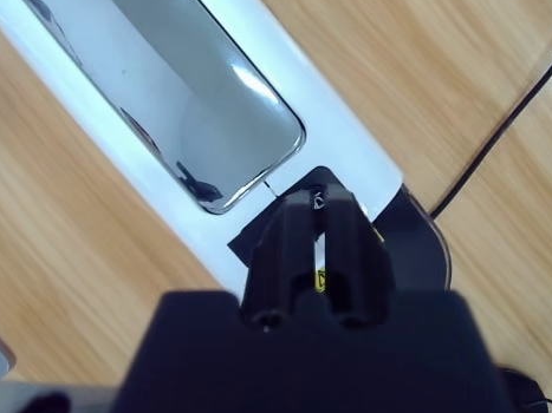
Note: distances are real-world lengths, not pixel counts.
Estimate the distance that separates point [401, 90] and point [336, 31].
0.086 metres

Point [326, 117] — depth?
0.136 metres

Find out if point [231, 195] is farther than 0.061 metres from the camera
yes

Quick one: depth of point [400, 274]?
0.181 metres

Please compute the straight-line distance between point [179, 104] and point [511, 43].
0.355 metres

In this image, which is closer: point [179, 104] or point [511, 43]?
point [179, 104]

